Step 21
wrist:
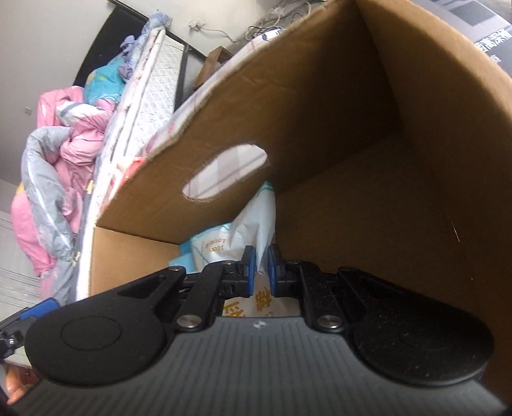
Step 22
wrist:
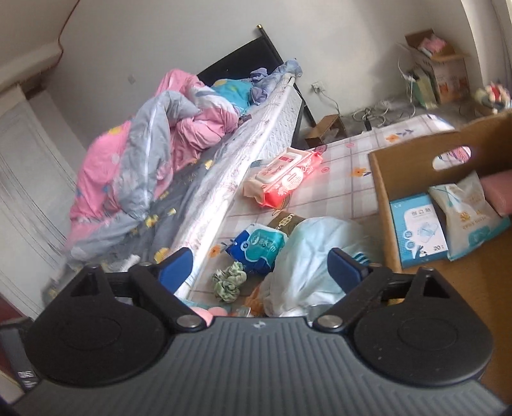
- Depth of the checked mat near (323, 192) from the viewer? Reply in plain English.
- Depth: 51.9cm.
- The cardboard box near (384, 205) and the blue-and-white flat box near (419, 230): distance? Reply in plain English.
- It comes to 10.8cm.
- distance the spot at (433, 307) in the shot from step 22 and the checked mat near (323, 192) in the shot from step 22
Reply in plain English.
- Straight line: 47.6cm.
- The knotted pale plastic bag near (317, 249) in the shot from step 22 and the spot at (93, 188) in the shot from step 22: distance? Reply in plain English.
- Roughly 131.7cm in a straight line.
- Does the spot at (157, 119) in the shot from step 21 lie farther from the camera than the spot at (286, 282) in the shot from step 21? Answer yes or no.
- yes
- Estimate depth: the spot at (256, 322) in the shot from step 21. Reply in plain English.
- Looks like 5.9cm.
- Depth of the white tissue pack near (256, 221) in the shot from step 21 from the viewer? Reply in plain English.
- Roughly 13.5cm.
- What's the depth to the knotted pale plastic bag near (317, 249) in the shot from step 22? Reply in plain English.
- Around 27.3cm.
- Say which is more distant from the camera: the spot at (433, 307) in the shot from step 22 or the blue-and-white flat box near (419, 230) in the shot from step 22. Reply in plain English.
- The blue-and-white flat box near (419, 230) in the shot from step 22 is further.
